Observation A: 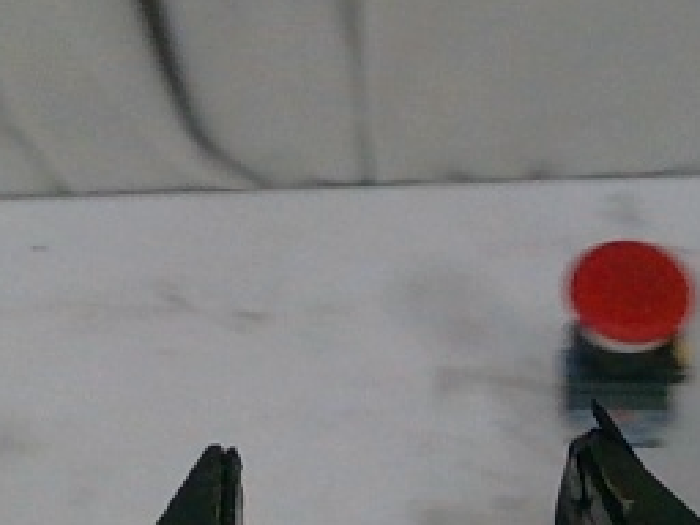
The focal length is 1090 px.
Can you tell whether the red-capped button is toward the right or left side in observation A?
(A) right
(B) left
(A) right
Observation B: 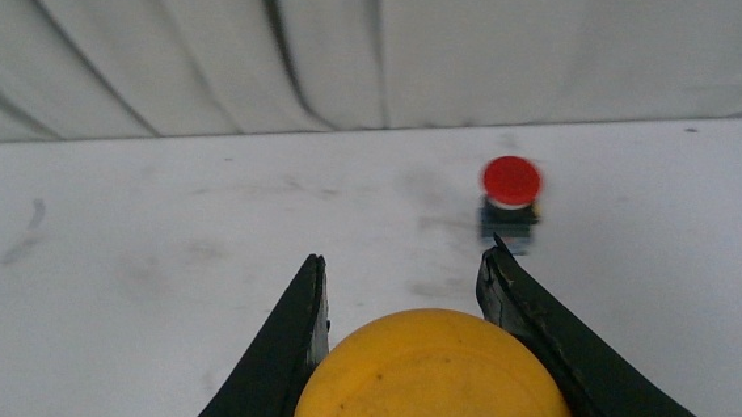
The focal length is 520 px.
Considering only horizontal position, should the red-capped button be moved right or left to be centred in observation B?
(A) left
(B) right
(A) left
